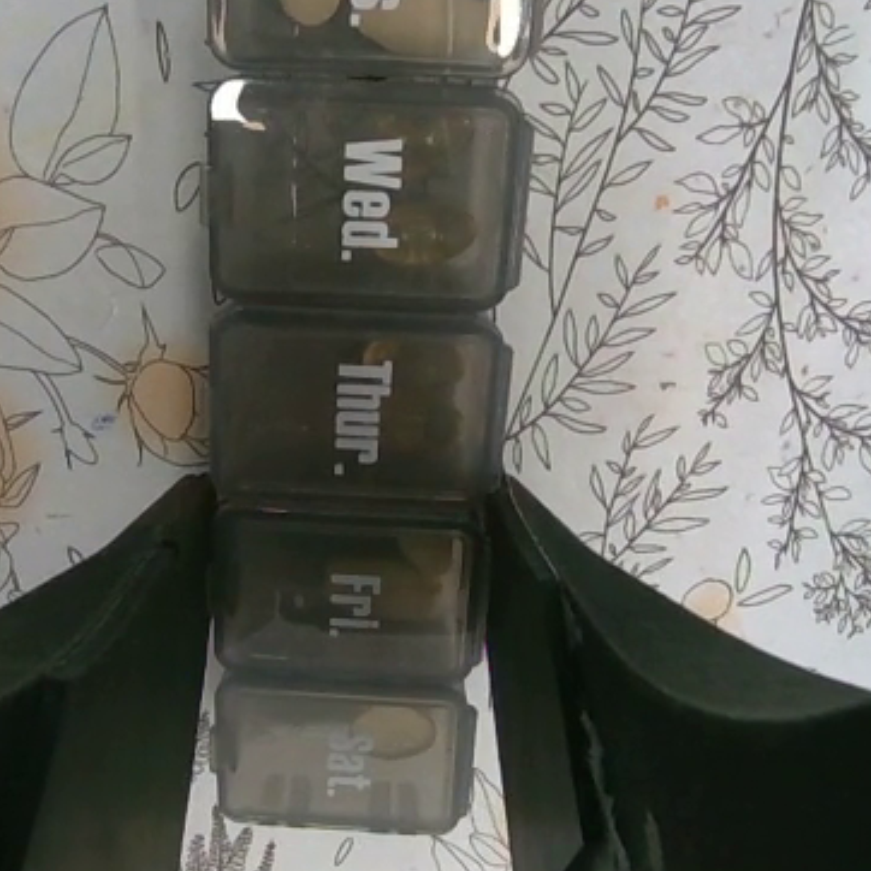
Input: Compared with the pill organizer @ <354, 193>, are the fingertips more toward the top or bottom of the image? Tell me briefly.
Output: The fingertips are closer to the bottom edge than the pill organizer @ <354, 193>.
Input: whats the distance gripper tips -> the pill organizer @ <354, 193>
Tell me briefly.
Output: The separation between the fingertips and the pill organizer @ <354, 193> measures 53 millimeters.
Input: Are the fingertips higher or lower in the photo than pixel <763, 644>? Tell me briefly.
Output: The fingertips are higher in the photo.
